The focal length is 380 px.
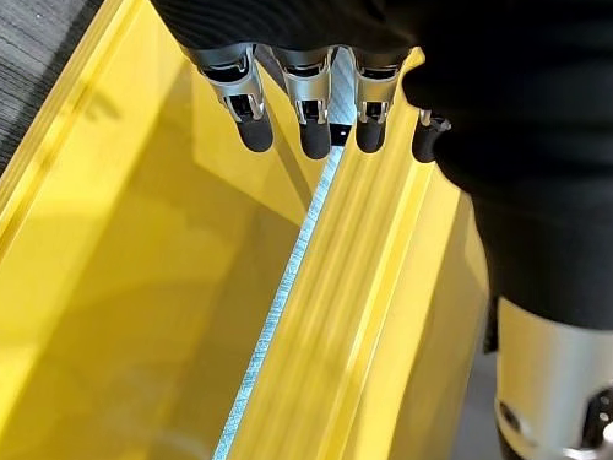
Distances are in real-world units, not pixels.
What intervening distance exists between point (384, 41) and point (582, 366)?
2.93 inches

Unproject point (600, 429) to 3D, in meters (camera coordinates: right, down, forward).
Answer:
(0.054, 0.037, 0.067)

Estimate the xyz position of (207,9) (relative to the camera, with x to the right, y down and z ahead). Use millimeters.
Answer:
(-20, -46, 83)

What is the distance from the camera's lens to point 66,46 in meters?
0.608

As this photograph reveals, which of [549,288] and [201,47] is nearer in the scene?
[549,288]

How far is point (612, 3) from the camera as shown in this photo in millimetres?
39

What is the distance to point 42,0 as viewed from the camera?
579 mm

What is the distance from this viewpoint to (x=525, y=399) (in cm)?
6.9

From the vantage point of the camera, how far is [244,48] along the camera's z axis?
4.26 inches

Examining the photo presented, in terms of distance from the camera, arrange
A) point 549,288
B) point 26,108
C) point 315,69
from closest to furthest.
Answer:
point 549,288 < point 315,69 < point 26,108

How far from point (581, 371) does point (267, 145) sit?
14.5cm

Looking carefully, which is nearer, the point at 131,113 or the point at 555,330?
the point at 555,330

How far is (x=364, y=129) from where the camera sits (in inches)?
6.85

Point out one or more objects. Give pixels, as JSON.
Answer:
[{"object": "yellow shelf", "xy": [96, 322]}]

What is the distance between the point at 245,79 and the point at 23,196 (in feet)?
1.026

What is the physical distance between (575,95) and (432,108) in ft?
0.072

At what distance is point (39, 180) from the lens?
0.357 m

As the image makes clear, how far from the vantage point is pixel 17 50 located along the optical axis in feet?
1.853
